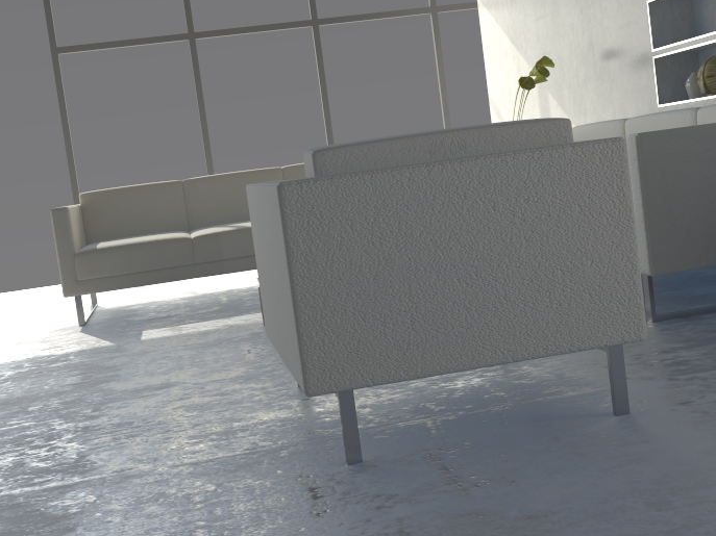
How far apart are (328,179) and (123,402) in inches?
48.8

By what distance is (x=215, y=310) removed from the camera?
444 cm

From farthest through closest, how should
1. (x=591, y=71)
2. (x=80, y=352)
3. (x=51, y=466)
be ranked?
1. (x=591, y=71)
2. (x=80, y=352)
3. (x=51, y=466)

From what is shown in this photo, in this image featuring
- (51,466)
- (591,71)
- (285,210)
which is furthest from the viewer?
(591,71)

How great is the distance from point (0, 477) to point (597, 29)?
3.70 meters

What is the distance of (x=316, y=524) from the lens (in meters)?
1.62

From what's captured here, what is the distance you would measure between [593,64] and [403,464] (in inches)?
136

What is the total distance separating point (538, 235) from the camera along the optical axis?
1938mm

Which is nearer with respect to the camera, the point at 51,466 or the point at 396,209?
the point at 396,209

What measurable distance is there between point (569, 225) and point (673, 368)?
24.9 inches

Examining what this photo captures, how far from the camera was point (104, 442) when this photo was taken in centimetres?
231

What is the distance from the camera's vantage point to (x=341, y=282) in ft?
6.11

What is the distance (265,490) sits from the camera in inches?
71.6

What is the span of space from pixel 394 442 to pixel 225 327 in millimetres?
1982

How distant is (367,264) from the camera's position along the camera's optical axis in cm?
187

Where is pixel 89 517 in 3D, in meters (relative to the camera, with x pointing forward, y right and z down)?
(1.78, -0.52, 0.48)

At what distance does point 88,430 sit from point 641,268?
172 cm

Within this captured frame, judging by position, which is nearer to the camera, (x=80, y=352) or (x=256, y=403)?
(x=256, y=403)

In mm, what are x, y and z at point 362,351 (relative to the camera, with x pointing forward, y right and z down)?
(1884, 8, 169)

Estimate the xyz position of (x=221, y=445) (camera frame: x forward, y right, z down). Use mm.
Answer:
(2160, -319, 416)

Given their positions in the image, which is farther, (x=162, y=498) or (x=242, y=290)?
(x=242, y=290)

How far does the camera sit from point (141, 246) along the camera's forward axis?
14.8 feet

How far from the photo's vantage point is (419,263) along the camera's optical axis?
1892 mm
